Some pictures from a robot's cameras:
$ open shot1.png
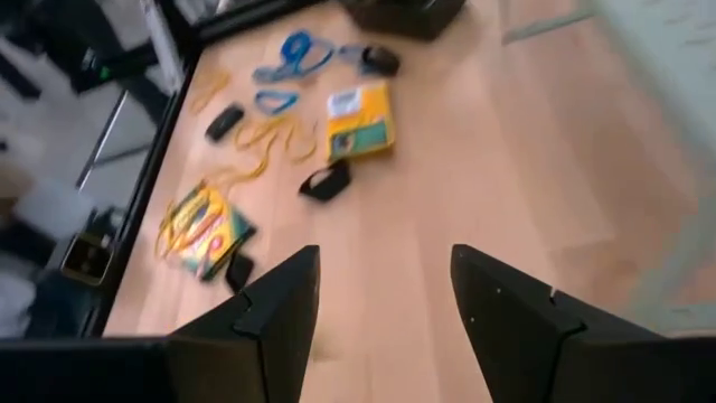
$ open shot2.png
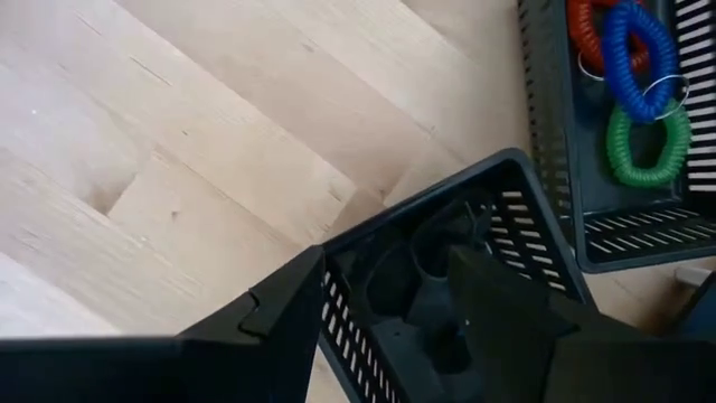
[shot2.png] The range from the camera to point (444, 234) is 7.2 inches.
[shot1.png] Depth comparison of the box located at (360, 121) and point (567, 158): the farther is the box located at (360, 121).
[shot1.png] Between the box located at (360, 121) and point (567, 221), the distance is 8.6 inches.
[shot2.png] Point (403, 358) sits 8.1 inches from the camera.
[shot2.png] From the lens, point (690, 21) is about 7.6 inches away.
